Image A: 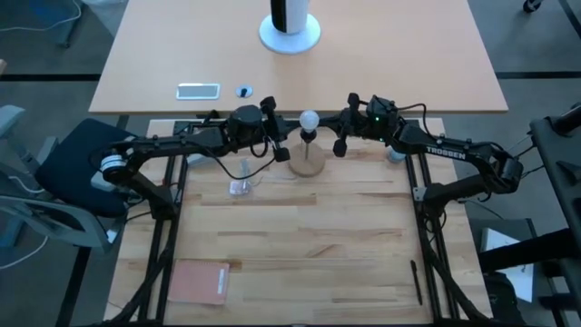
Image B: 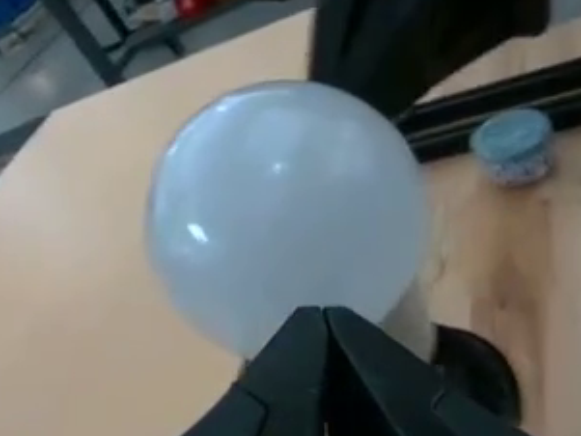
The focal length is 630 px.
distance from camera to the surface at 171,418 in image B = 0.492 m
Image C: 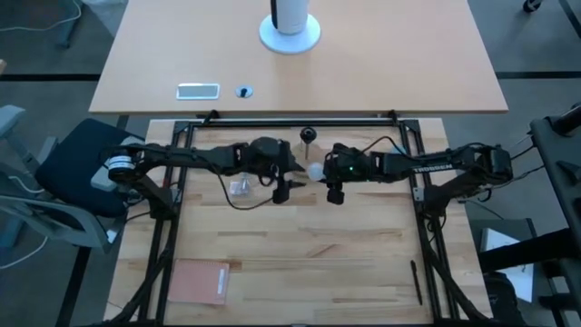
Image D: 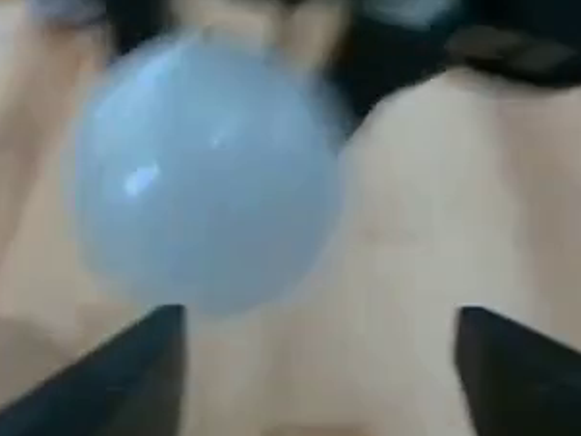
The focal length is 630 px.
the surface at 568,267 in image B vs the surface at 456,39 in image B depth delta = 0.257 m
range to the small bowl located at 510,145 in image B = 0.490 m
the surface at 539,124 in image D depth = 0.415 m
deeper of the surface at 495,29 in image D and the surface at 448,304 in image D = the surface at 448,304 in image D
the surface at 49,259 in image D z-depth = 0.330 m
